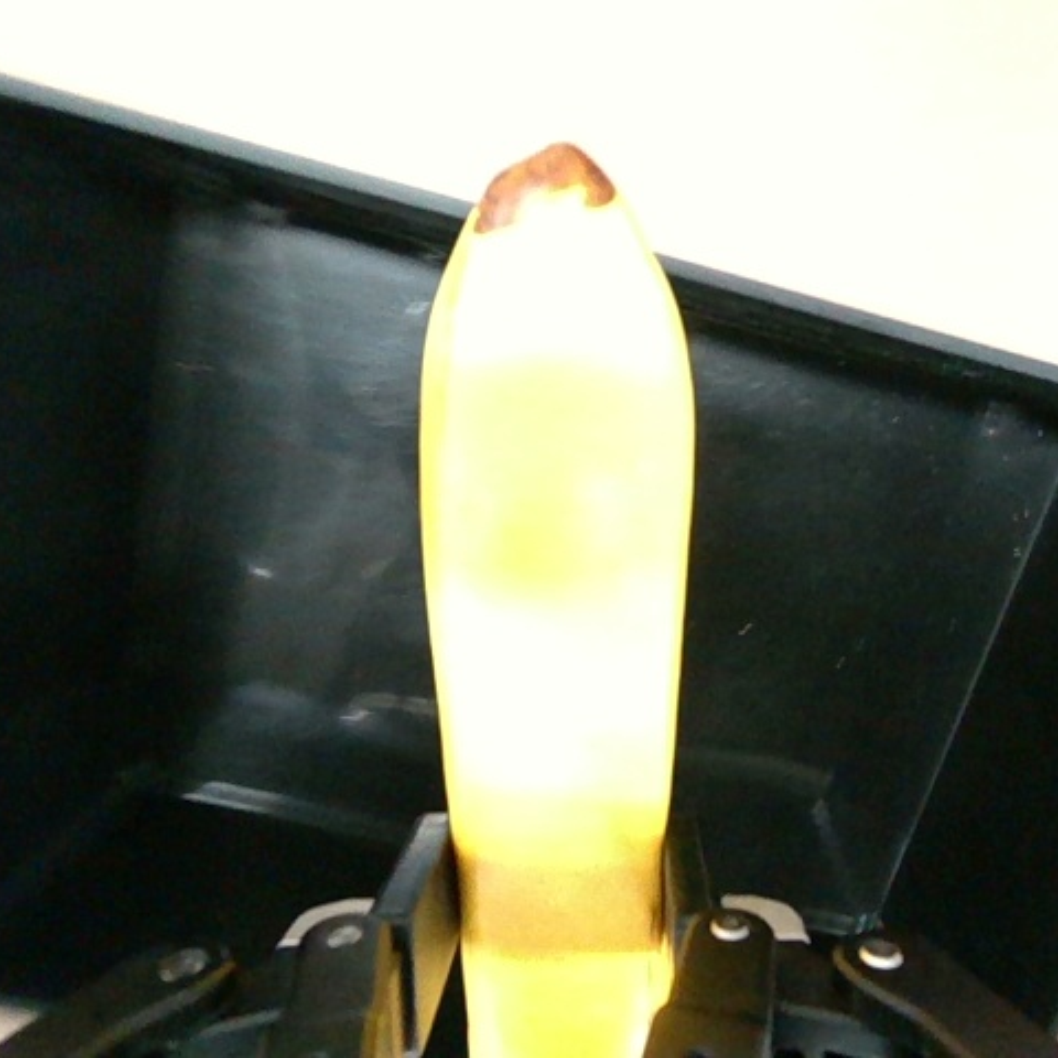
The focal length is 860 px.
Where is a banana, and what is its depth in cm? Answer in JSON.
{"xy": [556, 375], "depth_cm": 10.0}
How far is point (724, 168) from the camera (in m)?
0.272
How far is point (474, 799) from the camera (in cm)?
12.9
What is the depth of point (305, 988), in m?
0.103
